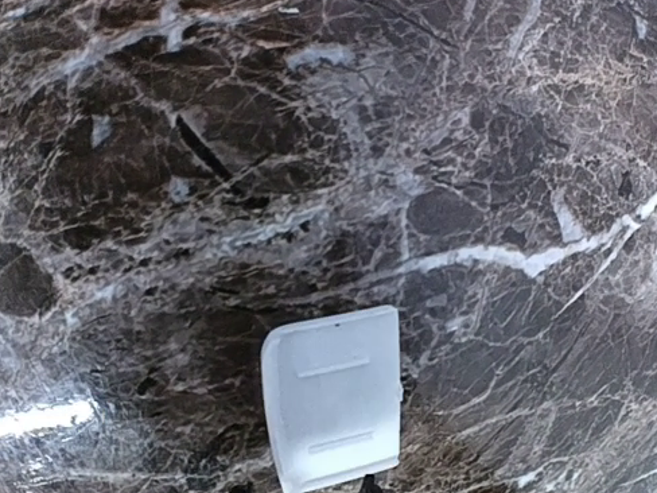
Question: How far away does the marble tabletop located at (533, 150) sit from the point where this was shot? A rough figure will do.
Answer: It's 11 cm away.

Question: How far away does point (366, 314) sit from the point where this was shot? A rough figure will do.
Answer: It's 11 cm away.

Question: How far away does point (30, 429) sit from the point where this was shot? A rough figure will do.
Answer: It's 9 cm away.

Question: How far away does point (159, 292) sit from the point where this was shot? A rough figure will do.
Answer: It's 9 cm away.

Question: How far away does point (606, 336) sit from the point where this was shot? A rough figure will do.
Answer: It's 14 cm away.

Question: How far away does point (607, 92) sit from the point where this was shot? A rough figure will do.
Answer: It's 12 cm away.

